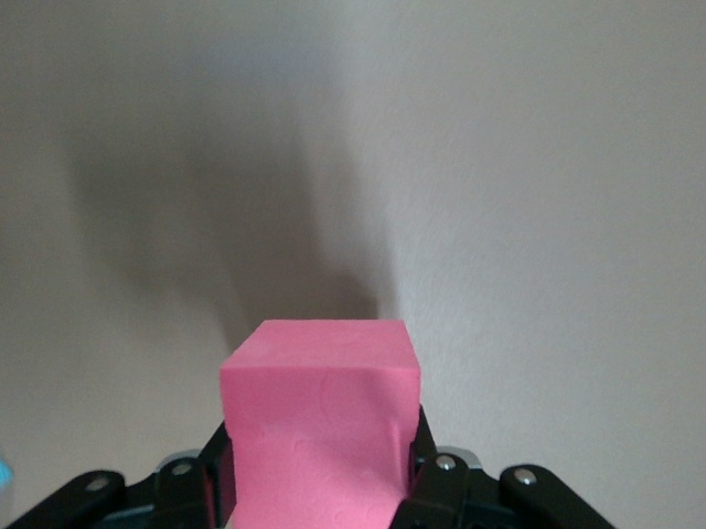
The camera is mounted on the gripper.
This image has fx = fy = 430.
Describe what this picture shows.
A pink block sits between the black fingers of a gripper, in front of a plain pale grey surface with a soft shadow on it.
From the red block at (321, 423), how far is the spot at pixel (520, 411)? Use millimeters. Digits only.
143
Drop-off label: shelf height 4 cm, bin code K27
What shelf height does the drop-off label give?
4 cm
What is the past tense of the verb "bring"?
Brought
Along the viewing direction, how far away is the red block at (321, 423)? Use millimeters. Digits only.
124
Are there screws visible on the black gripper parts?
Yes, screws can be seen on the black gripper parts.
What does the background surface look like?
Plain, pale grey surface
